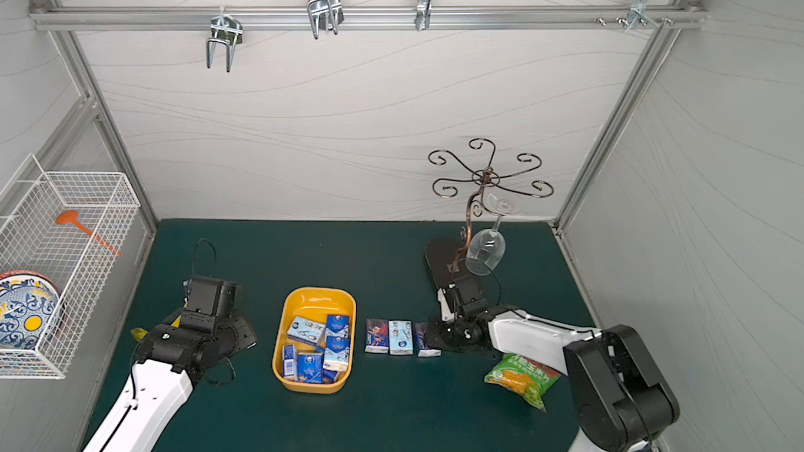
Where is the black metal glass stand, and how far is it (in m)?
(447, 265), 1.119 m
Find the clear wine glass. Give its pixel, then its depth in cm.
(485, 252), 90.3 cm
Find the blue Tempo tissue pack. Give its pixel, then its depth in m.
(309, 366), 0.901 m
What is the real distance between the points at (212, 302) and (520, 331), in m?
0.444
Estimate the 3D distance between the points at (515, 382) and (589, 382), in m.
0.407
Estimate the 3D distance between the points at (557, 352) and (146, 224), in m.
1.098
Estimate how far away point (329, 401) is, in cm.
91.2
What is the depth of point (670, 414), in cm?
49.6
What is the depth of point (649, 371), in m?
0.508
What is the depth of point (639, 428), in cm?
48.4
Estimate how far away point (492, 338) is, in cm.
69.5
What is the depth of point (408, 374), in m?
0.954
